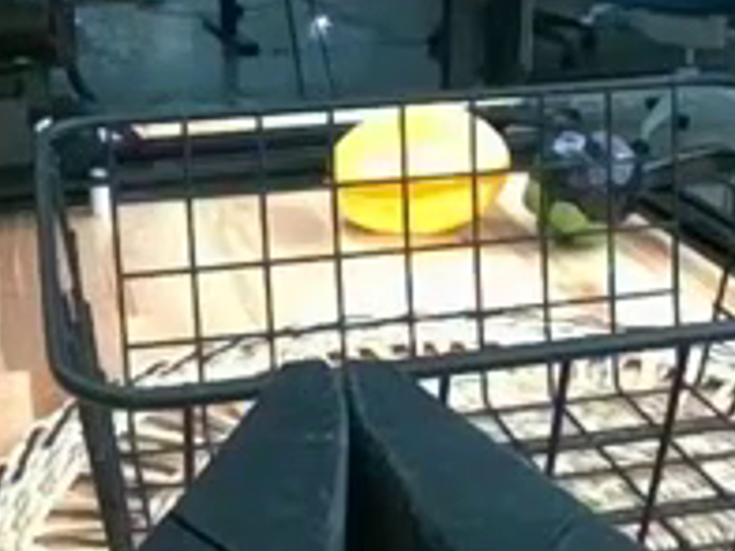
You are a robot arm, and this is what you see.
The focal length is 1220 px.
Operator: From where this photo was taken, how far away is the point at (9, 335)? Use m. Number only.
Robot: 0.57
Operator: Which lies at a shorter distance from the camera: the point at (271, 406) or the point at (313, 151)?
Robot: point at (271, 406)
Operator: What's the distance between the point at (568, 504) and the point at (58, 545)? Use m. Number only.
Robot: 0.37
Operator: Find the distance between the point at (530, 530) and the camera. Use m. Number only.
Robot: 0.07
Operator: Depth of the point at (58, 545) from the viewer? Use m. Number only.
Robot: 0.41
Operator: please estimate depth for the point at (568, 504)
Use m. Number only.
Robot: 0.08
Operator: What's the straight distance from the point at (271, 406) over to the point at (9, 335)? Use m. Number only.
Robot: 0.51
